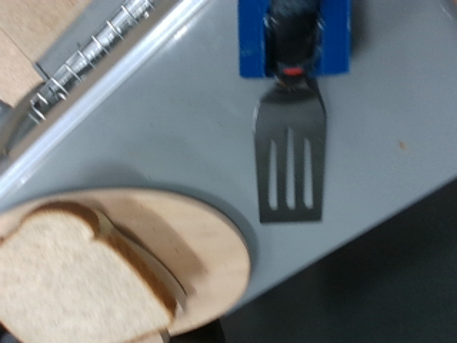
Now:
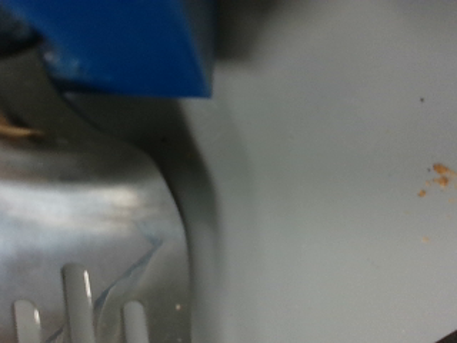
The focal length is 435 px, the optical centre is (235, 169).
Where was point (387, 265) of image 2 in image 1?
[380, 175]
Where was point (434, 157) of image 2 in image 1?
[399, 138]
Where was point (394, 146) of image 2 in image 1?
[386, 134]
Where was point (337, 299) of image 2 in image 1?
[361, 187]
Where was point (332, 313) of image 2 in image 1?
[358, 193]
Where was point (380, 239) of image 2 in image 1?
[379, 165]
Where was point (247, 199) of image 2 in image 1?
[335, 148]
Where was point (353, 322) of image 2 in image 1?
[366, 197]
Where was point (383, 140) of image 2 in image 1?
[383, 131]
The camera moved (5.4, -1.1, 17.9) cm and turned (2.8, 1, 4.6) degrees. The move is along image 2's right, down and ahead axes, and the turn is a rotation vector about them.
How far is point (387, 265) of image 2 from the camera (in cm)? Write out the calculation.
Same point in image 1: (380, 175)
Lens distortion: small
Corrected for the turn = (380, 175) rotated by (-2.8, -1, -4.6) degrees = (373, 185)
Disparity in y = 185 - 265 = -80 px
Pixels from centre = 185 - 169 = 16 px
Depth = (focal length · move down - pixels from centre · move ahead) / disparity = (435 · (-1.1) - 16 · 17.9) / (-80) = (-478.5 - 286.4) / (-80) = -764.9 / (-80) = 9.6 cm
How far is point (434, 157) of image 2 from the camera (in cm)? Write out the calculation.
Same point in image 1: (399, 138)
Lens distortion: small
Corrected for the turn = (399, 138) rotated by (-2.8, -1, -4.6) degrees = (388, 147)
Disparity in x = 388 - 434 = -46 px
Pixels from centre = 388 - 235 = 153 px
Depth = (focal length · move right - pixels from centre · move ahead) / disparity = (435 · 5.4 - 153 · 17.9) / (-46) = (2349 - 2738.7) / (-46) = -389.7 / (-46) = 8.5 cm
